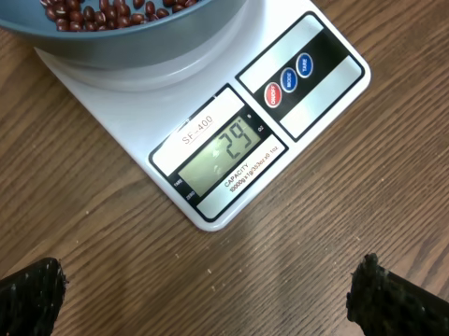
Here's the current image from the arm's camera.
wondering how long the display is
Answer in millimetres. No need to be exact. It's 50 mm long.
Before I pick it up, is the display wider than 48 mm? no
What's the camera depth reading for the white scale? Answer in millimetres. No need to be exact. The camera is 184 mm from the white scale.
If you measured from the camera, would the bowl or the display be closer? The nearer one is the bowl.
